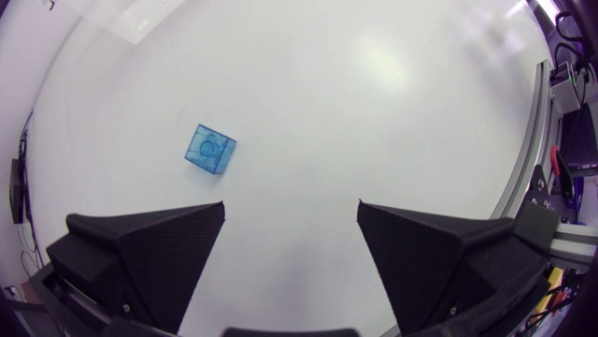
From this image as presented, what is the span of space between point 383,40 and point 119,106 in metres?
0.318

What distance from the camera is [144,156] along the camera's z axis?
7.39 inches

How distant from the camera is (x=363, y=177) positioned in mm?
169

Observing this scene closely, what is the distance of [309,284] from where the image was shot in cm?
16.2

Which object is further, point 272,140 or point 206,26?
point 206,26

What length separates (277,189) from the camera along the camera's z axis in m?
0.173

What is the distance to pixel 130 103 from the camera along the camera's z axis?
19.8 cm

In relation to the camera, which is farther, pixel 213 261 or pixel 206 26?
pixel 206 26

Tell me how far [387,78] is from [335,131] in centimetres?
7.4

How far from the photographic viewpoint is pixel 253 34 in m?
0.192

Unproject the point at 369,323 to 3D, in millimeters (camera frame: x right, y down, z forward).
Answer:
(80, 172, 151)

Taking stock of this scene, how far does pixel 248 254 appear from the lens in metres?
0.169

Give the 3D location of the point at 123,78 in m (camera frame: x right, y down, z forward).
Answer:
(-0.221, -0.099, 0.204)

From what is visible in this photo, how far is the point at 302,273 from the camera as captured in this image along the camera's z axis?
0.164 meters

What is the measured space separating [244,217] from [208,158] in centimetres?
5.9

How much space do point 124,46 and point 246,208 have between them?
0.294 m

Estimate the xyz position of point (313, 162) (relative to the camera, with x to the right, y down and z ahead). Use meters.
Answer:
(0.019, 0.008, 0.173)

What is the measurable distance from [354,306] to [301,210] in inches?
4.41

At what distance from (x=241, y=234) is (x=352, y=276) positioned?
0.106 metres

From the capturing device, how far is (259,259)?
168mm
